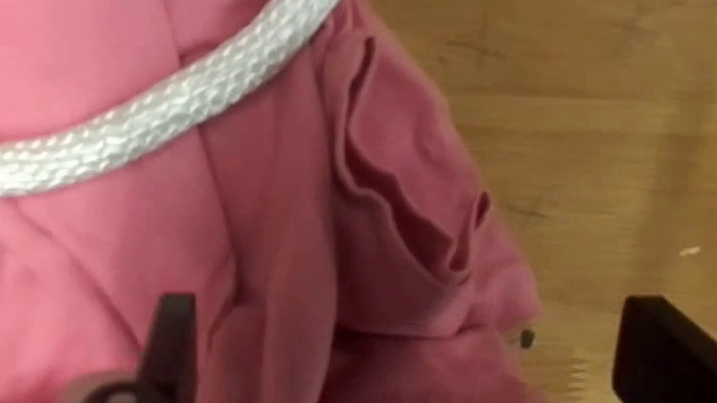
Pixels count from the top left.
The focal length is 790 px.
point (594,22) camera distance (mm) = 236
farther of point (517,363) and point (209,96) = point (517,363)
point (311,374) vs point (590,351) farther = point (590,351)
